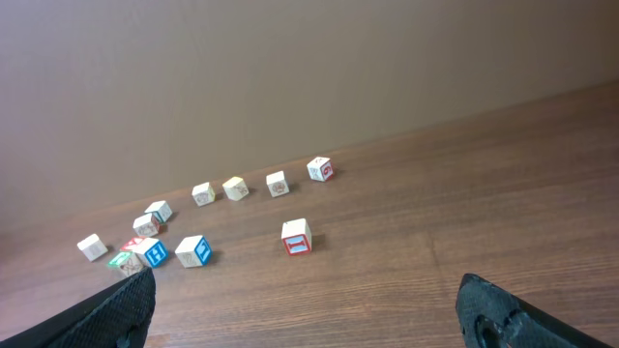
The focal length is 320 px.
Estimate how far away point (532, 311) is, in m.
0.069
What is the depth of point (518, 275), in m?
0.273
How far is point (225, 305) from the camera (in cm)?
34.6
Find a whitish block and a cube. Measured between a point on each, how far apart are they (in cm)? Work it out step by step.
Whitish block: at (194, 251), depth ≈ 41.0 cm
Cube: at (295, 228), depth ≈ 38.3 cm
Gap across the image ≈ 13.7 cm
Depth gap = 41.0 - 38.3 = 2.7 cm
Straight-line distance = sqrt(gap across the image^2 + depth gap^2) = sqrt(13.7^2 + 2.7^2) = 14.0 cm
